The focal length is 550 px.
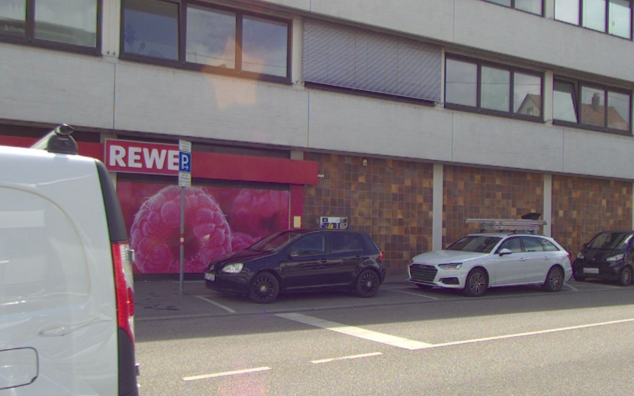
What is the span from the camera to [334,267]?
11.7 m

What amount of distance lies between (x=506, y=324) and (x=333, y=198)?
8184mm

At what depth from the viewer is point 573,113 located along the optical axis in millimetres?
22320

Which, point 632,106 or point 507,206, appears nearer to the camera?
point 507,206

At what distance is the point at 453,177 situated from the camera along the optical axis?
18813mm

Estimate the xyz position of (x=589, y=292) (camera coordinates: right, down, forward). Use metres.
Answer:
(6.54, 2.21, 13.94)

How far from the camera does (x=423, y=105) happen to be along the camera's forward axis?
1750 centimetres

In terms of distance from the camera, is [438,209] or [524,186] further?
[524,186]

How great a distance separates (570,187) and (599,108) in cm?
356

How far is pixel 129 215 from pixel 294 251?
344 inches

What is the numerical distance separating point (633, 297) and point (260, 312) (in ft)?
28.4

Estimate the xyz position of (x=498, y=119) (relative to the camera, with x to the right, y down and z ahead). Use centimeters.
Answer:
(599, -250, 1915)

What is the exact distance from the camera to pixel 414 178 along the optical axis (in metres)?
17.9

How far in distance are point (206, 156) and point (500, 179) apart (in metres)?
11.0

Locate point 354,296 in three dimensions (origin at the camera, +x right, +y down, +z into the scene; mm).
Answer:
(779, 2006, 11642)

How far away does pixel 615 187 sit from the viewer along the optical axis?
76.5 feet

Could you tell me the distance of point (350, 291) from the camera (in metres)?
12.3

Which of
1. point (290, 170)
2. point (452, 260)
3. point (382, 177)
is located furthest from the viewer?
point (382, 177)

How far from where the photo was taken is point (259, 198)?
15.1 meters

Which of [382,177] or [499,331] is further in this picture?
[382,177]

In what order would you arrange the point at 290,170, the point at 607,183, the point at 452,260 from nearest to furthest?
1. the point at 452,260
2. the point at 290,170
3. the point at 607,183

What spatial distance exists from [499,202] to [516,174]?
1.26 meters

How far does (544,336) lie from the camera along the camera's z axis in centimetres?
788
